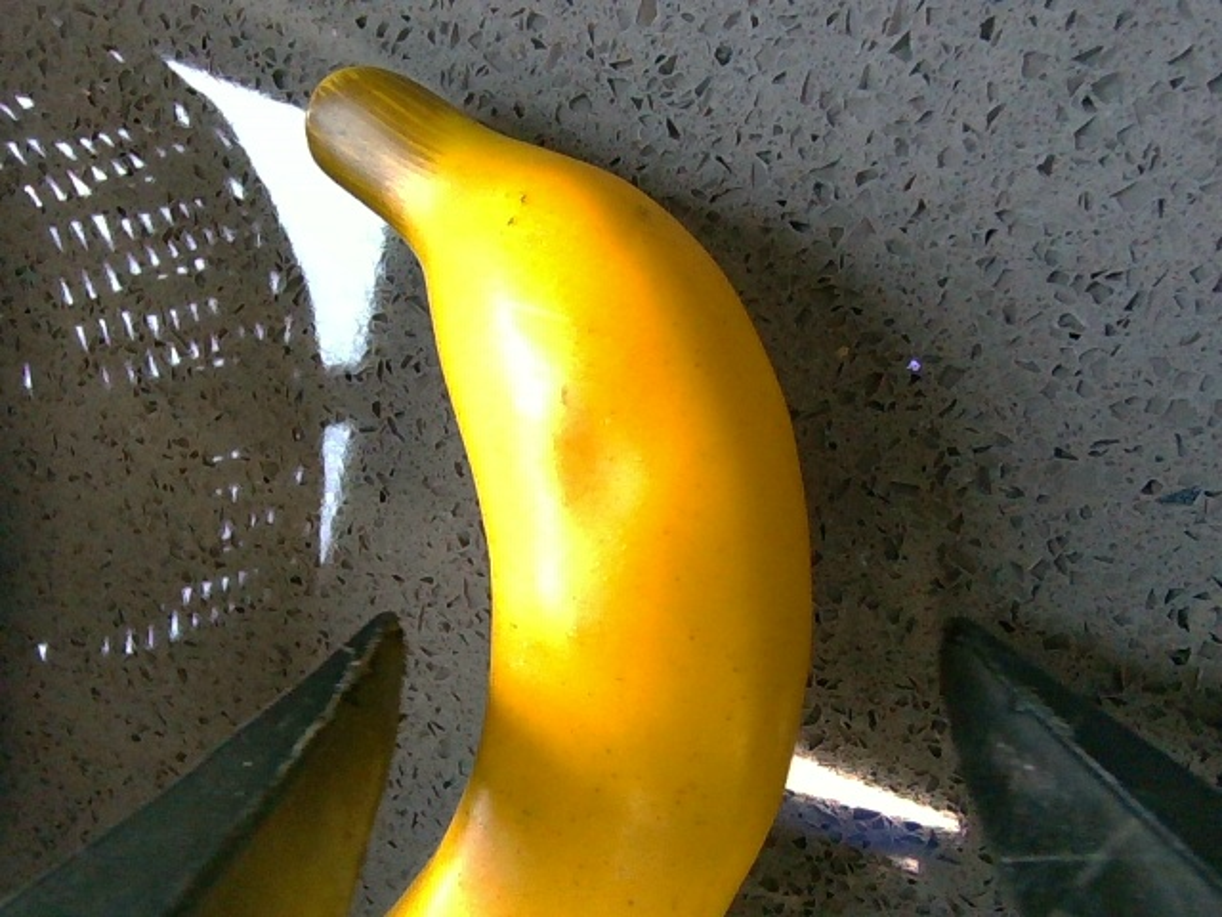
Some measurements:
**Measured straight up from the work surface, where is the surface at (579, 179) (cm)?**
2.2 centimetres.

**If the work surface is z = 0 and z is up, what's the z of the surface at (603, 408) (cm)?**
3.2 centimetres.

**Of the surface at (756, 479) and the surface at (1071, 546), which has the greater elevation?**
The surface at (756, 479).

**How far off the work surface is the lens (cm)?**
10.7 centimetres.

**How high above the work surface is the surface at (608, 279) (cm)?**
2.8 centimetres.

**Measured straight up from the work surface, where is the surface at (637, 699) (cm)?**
3.6 centimetres.

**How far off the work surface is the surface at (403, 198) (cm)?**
2.2 centimetres.

